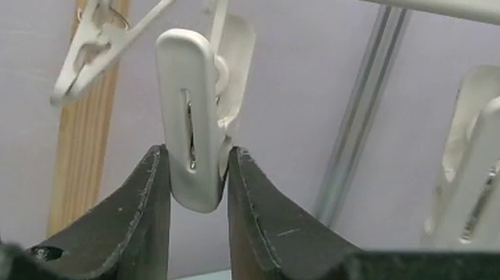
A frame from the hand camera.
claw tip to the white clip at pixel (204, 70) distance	3.6 cm
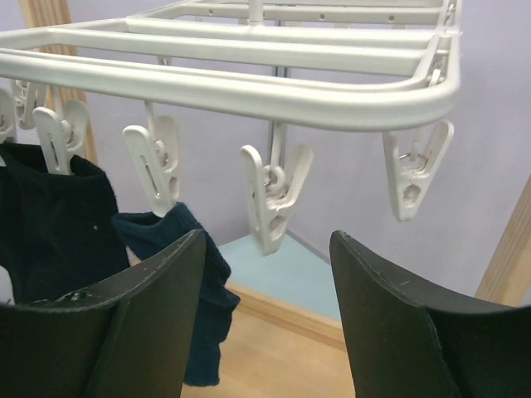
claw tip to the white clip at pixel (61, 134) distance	15.1 cm
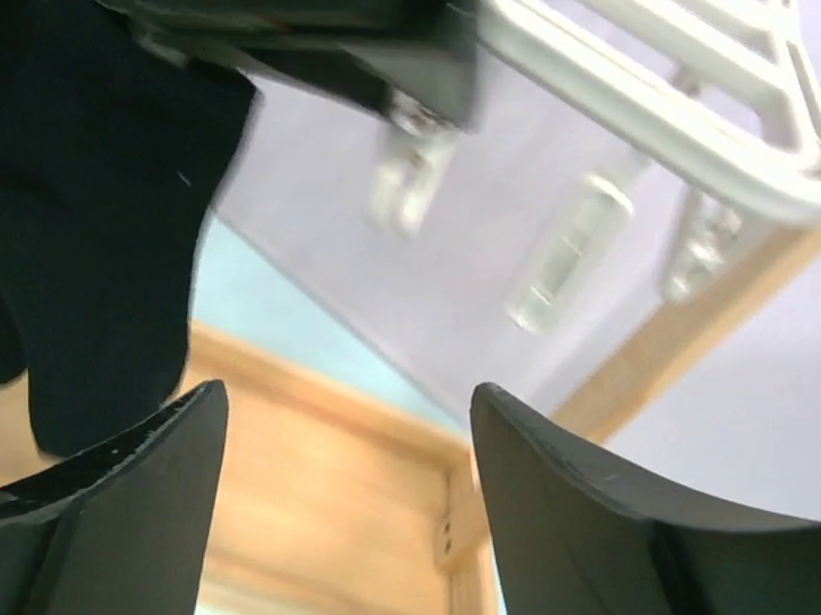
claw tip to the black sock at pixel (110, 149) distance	11.4 cm
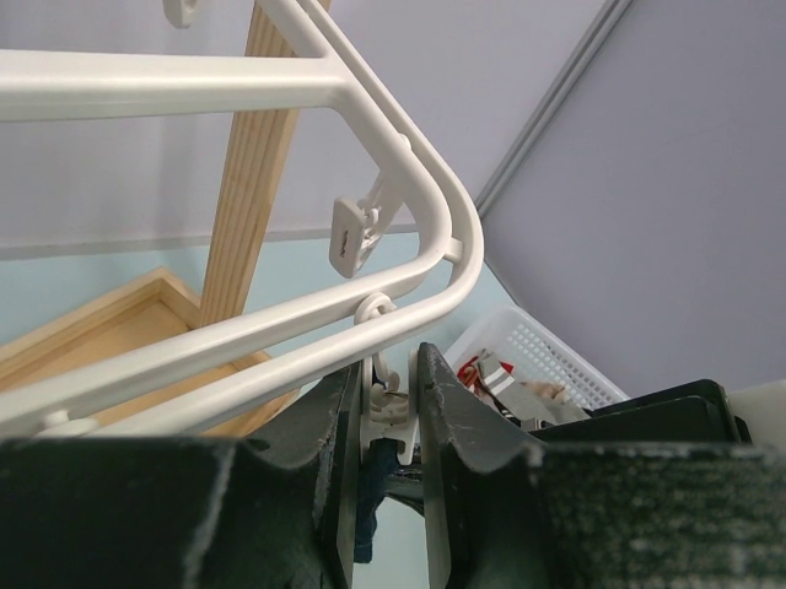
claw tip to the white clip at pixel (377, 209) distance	6.6 cm
